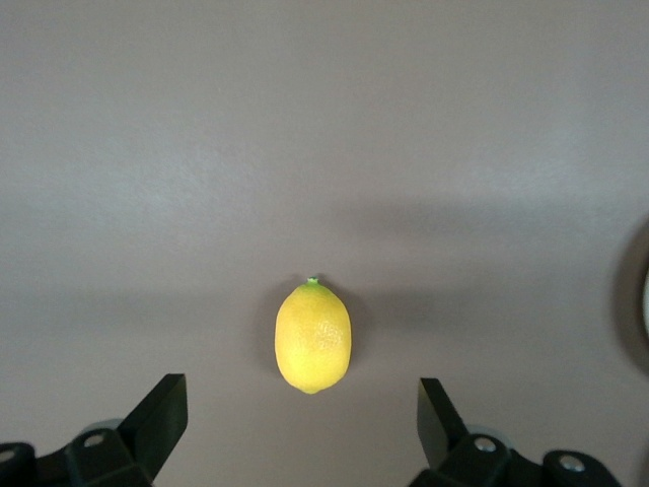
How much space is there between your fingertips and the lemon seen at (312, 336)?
~13.1 centimetres

